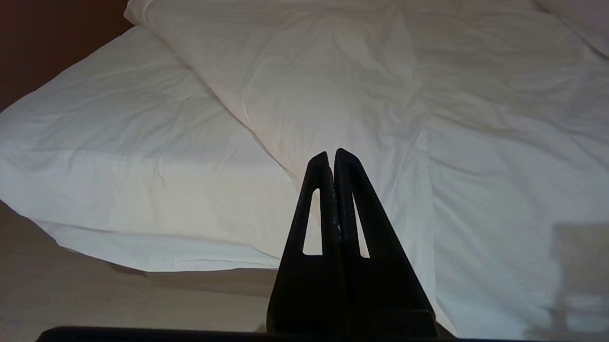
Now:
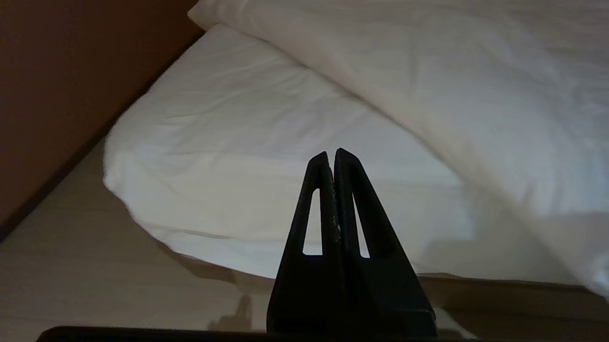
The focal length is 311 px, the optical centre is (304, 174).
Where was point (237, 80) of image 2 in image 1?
[119, 80]
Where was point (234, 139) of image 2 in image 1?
[90, 137]
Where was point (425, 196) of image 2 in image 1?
[260, 192]
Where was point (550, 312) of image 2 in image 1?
hidden
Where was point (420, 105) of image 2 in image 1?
[246, 104]
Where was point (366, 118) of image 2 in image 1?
[216, 117]
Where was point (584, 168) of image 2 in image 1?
[375, 166]
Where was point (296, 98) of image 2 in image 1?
[164, 97]
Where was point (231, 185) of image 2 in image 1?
[90, 180]
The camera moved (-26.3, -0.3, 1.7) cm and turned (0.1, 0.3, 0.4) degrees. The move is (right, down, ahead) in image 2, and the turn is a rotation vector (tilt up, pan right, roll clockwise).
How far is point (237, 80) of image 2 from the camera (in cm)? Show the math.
In image 1: (119, 80)
Lens distortion: small
Without the rotation = (119, 80) rotated by (-0.1, -0.3, -0.4) degrees = (116, 82)
Disparity in x = 116 - 237 = -121 px
Pixels from centre = 116 - 304 = -188 px
Depth = (focal length * move right - pixels from centre * move ahead) / disparity = (311 * (-26.3) - (-188) * 1.7) / (-121) = (-8179.3 - (-319.6)) / (-121) = -7859.7 / (-121) = 65.0 cm
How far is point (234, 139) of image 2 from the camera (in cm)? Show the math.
In image 1: (90, 137)
Lens distortion: small
Without the rotation = (90, 137) rotated by (-0.1, -0.3, -0.4) degrees = (87, 139)
Disparity in x = 87 - 234 = -147 px
Pixels from centre = 87 - 304 = -217 px
Depth = (focal length * move right - pixels from centre * move ahead) / disparity = (311 * (-26.3) - (-217) * 1.7) / (-147) = (-8179.3 - (-368.9)) / (-147) = -7810.4 / (-147) = 53.1 cm
